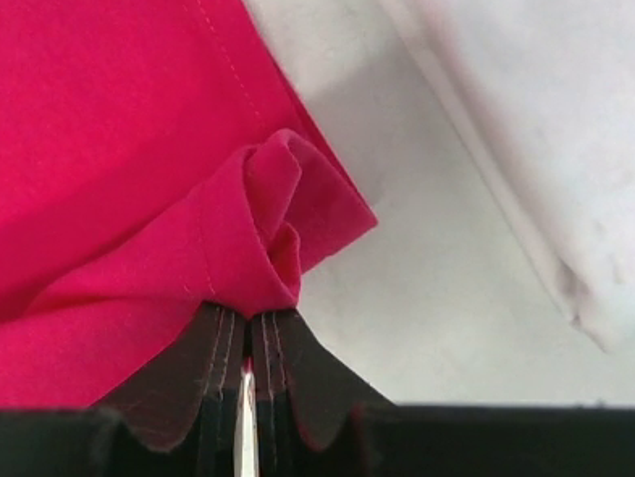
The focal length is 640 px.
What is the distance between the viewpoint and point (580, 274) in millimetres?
196

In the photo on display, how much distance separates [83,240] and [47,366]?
4.6 centimetres

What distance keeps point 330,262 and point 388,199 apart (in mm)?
29

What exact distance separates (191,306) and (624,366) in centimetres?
17.3

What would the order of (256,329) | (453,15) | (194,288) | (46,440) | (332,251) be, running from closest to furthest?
(46,440)
(256,329)
(194,288)
(453,15)
(332,251)

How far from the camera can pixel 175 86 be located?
19.4 cm

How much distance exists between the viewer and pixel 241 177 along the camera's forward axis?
0.150 m

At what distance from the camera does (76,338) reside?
16.8 cm

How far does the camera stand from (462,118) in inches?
8.14

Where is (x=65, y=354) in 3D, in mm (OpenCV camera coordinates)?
(-69, 32, 170)

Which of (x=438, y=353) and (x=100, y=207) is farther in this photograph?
(x=438, y=353)

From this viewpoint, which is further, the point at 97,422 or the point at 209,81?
the point at 209,81

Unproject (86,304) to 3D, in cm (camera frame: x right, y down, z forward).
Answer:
(-6.3, 1.8, 16.9)

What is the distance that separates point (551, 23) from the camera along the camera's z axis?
0.601 feet

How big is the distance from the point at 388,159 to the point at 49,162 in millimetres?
110

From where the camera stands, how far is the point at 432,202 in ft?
0.717

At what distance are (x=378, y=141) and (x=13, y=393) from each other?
13.6 cm

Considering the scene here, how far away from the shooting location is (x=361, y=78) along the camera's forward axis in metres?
0.204

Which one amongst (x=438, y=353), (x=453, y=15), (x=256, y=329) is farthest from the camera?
(x=438, y=353)

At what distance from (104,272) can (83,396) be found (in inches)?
1.37

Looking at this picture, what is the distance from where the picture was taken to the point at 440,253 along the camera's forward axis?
0.223 metres

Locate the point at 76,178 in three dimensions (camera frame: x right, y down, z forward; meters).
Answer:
(-0.077, -0.019, 0.196)

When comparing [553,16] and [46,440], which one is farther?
[553,16]
